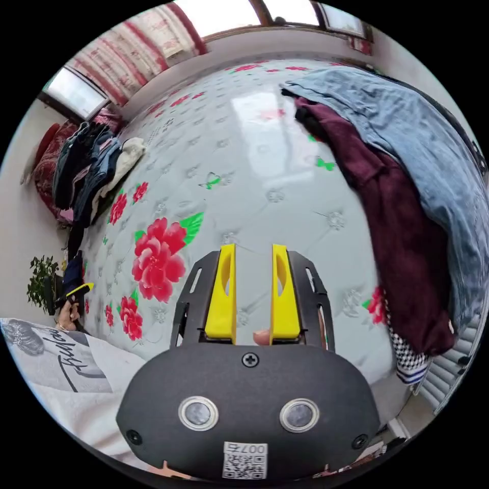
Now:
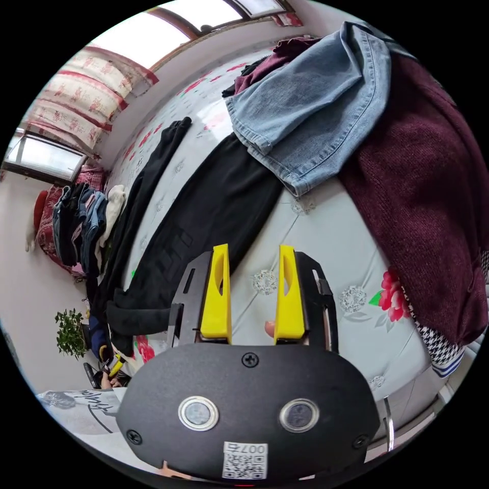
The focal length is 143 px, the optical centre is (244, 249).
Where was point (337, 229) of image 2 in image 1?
[352, 246]
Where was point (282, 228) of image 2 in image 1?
[314, 233]
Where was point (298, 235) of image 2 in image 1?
[325, 242]
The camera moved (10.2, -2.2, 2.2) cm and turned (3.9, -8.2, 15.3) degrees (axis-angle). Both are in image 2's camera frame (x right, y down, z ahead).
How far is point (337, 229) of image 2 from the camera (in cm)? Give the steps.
In image 1: (352, 246)
Lens distortion: too large to triangulate
Depth ≈ 18.5 cm
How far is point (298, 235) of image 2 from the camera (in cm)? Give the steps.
In image 1: (325, 242)
Lens distortion: too large to triangulate
Depth ≈ 20.9 cm
